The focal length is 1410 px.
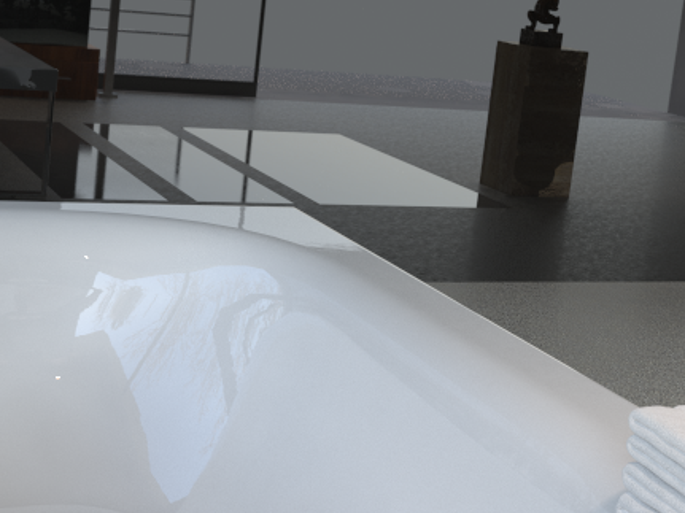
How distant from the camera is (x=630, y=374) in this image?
13.1 ft

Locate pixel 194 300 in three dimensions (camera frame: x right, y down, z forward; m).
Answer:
(-0.29, 0.09, 2.81)

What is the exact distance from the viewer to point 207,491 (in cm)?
260

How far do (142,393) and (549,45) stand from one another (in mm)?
2442

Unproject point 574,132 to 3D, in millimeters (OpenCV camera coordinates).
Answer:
(798, -428, 4861)

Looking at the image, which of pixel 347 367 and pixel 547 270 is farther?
pixel 547 270

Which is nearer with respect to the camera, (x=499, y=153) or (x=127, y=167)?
(x=127, y=167)

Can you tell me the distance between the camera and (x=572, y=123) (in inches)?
191

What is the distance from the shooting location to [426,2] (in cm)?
450

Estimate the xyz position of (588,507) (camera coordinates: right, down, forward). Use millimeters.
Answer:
(309, 313, 1816)

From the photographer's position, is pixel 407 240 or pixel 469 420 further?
pixel 407 240

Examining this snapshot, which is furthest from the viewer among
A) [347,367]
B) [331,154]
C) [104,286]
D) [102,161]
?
[331,154]

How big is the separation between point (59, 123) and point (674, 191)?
89.0 inches

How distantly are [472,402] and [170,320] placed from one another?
34.7 inches

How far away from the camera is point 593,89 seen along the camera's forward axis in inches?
191

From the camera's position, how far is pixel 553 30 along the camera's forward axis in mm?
4727

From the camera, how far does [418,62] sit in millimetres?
4548

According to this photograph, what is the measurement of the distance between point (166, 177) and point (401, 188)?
2.66ft

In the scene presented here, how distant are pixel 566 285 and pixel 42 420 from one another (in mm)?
2616

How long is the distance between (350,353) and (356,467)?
22 cm

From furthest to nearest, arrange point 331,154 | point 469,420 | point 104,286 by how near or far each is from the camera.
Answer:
point 331,154 → point 104,286 → point 469,420

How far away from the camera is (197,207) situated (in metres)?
3.06

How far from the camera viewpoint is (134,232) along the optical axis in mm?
2857
